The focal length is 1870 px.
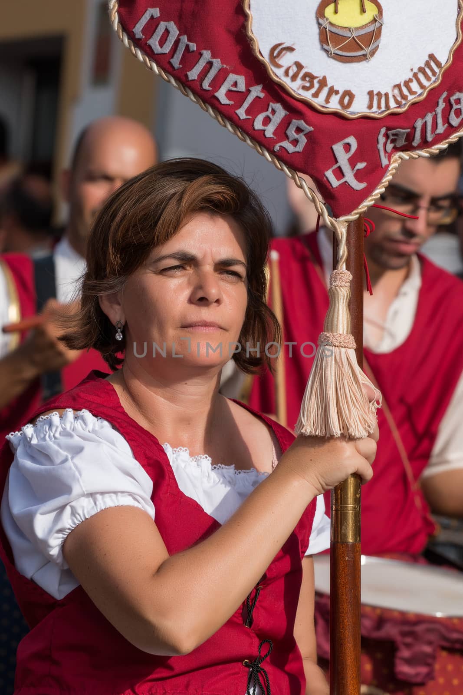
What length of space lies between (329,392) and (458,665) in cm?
118

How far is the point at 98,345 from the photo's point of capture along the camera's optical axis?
339 centimetres

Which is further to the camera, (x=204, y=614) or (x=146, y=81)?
(x=146, y=81)

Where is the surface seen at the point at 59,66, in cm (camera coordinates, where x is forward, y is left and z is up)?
(1672, 154, 252)

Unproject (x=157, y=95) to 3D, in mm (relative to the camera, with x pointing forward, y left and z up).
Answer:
(12945, 514, 1746)

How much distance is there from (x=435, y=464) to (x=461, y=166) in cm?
94

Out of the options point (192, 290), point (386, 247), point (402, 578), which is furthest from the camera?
point (386, 247)

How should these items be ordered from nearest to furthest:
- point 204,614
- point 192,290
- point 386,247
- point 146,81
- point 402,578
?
point 204,614 < point 192,290 < point 402,578 < point 386,247 < point 146,81

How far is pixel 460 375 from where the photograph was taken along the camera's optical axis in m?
5.55

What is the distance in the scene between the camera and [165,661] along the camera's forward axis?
2713 mm

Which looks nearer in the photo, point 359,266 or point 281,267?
point 359,266

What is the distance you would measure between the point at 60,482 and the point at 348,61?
0.83 meters

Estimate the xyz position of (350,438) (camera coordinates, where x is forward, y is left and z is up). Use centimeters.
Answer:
(276, -18, -13)

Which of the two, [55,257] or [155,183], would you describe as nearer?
[155,183]

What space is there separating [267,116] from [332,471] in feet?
1.97

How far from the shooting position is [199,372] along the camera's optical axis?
120 inches

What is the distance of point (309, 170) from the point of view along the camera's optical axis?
2.99 meters

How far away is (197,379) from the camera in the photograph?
3100 millimetres

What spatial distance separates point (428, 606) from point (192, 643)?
140cm

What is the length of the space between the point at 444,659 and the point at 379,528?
128 centimetres

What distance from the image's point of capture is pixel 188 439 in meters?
3.14

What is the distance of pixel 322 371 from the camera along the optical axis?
278cm

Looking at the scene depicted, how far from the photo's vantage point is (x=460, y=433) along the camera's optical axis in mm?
5445
